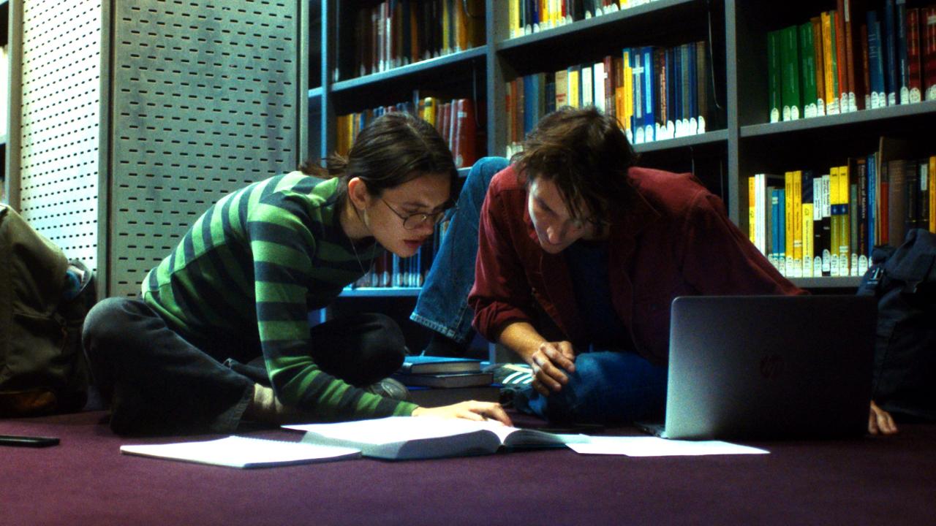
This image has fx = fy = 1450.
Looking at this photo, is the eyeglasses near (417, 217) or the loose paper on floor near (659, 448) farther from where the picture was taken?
The eyeglasses
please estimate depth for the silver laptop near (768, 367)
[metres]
2.162 metres
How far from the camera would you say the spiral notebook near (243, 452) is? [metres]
2.022 metres
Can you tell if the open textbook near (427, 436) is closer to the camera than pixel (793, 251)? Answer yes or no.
Yes
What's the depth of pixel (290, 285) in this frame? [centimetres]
232.4 centimetres
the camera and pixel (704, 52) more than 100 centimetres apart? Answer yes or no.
Yes
